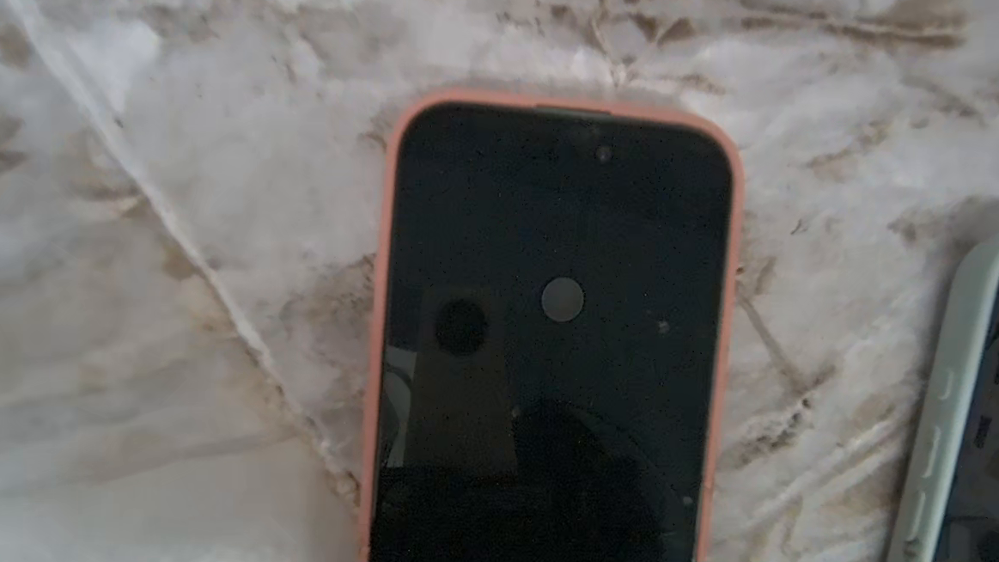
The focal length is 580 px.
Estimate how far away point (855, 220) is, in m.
0.131
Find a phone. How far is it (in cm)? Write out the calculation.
Location: (556, 260)
Edges: (364, 455), (710, 489)
Size in pixels = √((710 − 364)² + (489 − 455)²) = 348 px
Actual size ≈ 7.2 cm
Depth = focal length × actual size ÷ size in pixels = 580 × 7.2 ÷ 348 = 12.0 cm
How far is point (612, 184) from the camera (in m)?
0.117
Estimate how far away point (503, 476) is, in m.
0.119
